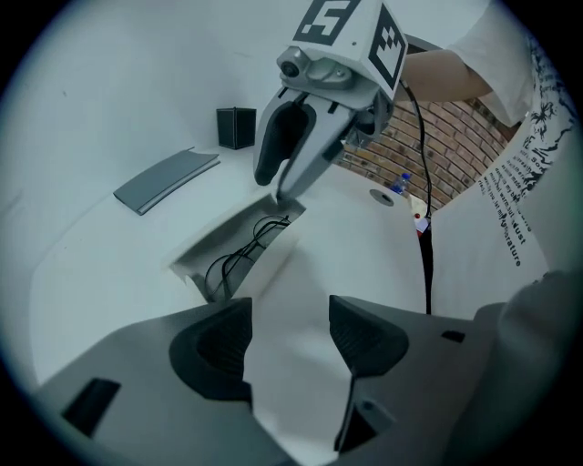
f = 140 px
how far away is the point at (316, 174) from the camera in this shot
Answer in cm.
11.7cm.
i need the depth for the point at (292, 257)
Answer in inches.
6.2in.
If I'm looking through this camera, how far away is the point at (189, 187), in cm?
21.6cm.
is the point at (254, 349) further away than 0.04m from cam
Yes.
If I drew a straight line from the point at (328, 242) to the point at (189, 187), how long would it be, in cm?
26.1cm.
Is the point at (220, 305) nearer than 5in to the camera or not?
Yes.
